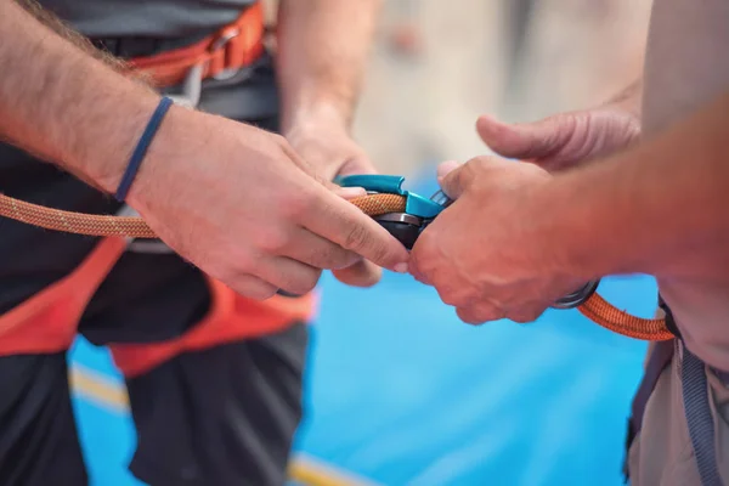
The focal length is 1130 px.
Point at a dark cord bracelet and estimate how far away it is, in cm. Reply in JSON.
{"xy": [142, 148], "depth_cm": 65.8}
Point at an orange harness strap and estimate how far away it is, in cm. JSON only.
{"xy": [219, 327], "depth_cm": 86.2}
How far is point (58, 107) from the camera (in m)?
0.663
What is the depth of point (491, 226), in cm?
65.4
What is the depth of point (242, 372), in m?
0.884
